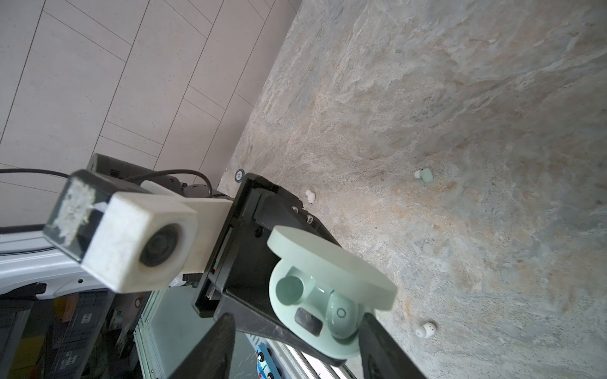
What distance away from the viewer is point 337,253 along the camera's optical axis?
9.2cm

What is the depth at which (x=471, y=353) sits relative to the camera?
0.272 m

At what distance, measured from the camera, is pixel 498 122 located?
0.990ft

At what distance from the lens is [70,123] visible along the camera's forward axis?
481 millimetres

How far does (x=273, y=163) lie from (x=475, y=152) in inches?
16.11

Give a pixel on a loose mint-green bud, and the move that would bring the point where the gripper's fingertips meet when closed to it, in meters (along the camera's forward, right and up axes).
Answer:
(424, 174), offset (0.241, 0.210, 0.095)

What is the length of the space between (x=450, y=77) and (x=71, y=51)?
72.9 cm

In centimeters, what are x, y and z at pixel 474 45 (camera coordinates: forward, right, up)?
(33.9, 29.0, 23.8)

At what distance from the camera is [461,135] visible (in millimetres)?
325

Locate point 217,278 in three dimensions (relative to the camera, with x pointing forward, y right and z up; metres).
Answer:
(0.143, -0.050, -0.046)

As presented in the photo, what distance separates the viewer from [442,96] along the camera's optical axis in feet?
1.155

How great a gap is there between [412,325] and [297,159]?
378 mm

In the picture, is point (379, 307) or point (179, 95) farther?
point (179, 95)

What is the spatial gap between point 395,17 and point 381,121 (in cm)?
21.3

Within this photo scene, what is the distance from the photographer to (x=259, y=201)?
14.0 centimetres

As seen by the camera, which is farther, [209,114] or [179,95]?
[209,114]

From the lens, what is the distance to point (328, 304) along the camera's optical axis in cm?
10.7

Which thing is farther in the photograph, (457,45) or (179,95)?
(179,95)
